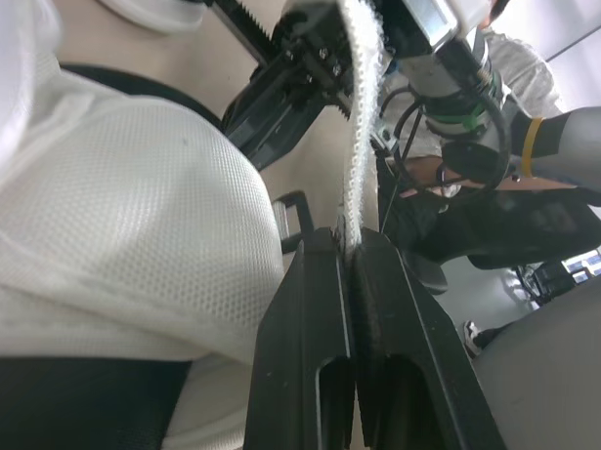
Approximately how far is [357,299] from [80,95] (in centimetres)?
9.3

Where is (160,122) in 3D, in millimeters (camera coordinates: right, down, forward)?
(-41, -30, 113)

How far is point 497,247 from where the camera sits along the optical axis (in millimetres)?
904

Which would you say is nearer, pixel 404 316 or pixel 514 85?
pixel 404 316

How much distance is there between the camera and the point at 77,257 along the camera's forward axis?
0.07 meters

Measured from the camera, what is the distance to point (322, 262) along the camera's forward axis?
72 mm

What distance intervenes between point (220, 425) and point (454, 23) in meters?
0.15

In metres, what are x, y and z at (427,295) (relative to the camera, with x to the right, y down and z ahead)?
(0.022, 0.012, 0.066)

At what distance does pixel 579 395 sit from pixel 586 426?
0.048 ft

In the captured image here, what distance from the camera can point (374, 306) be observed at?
0.06m

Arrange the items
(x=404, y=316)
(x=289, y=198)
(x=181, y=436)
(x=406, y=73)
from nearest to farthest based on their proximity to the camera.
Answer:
(x=404, y=316), (x=181, y=436), (x=289, y=198), (x=406, y=73)

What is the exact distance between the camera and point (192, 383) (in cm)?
9.4

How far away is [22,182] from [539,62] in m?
1.04

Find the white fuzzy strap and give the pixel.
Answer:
[363, 106]

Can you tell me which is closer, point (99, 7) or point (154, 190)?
point (154, 190)

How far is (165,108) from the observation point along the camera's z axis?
0.12 metres

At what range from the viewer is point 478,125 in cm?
29.4

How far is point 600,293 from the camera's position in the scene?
8.77 inches
